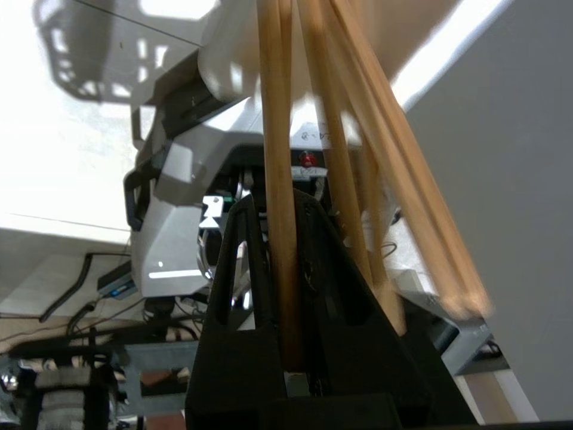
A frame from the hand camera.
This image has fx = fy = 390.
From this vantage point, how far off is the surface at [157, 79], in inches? 28.4 in
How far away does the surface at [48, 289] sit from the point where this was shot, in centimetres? 118.4 cm
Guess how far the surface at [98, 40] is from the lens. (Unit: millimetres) 639 mm
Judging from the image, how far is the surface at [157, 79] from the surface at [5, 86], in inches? 10.8 in
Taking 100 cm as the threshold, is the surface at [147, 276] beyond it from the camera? no
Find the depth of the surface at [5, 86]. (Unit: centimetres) 65.7 cm
